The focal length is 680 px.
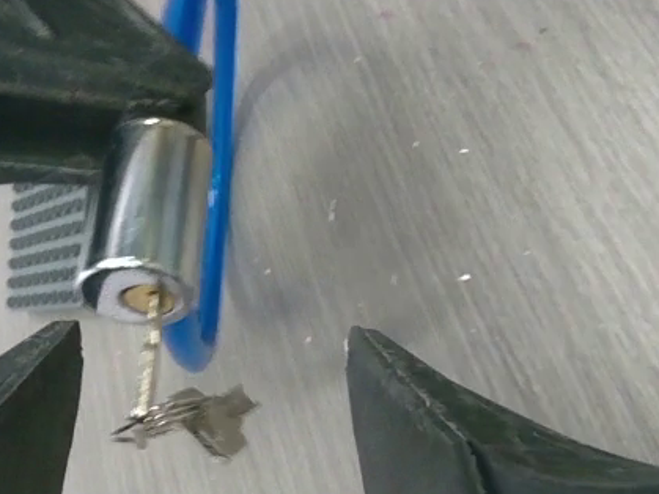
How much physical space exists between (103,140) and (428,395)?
106mm

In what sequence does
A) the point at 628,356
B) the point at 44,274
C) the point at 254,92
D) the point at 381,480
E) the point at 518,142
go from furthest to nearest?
the point at 44,274 > the point at 254,92 > the point at 518,142 > the point at 628,356 > the point at 381,480

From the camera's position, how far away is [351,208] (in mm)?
314

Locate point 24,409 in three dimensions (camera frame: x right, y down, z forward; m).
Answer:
(-0.048, 0.026, 0.101)

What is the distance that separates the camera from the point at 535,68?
261 millimetres

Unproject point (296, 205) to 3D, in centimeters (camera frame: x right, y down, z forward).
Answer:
(-1.7, -2.1, 33.8)

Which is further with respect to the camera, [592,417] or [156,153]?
[592,417]

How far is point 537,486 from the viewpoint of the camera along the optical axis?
6.5 centimetres

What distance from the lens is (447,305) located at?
0.901 ft

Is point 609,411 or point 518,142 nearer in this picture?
point 609,411

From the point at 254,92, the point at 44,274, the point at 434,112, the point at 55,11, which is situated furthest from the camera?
the point at 44,274

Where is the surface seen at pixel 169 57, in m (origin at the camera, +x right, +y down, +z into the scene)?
(-0.036, -0.043, 0.150)

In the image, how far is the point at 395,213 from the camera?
0.297 metres

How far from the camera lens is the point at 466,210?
0.274 m

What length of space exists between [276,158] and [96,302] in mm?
227

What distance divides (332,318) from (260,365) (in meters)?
0.054

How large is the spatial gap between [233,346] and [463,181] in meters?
0.154

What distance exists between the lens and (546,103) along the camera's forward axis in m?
0.256

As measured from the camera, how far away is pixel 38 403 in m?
0.109

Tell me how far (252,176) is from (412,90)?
0.344 feet

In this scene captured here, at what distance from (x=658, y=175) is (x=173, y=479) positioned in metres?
0.291

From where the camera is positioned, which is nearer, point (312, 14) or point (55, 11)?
point (55, 11)

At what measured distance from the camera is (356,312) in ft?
1.001
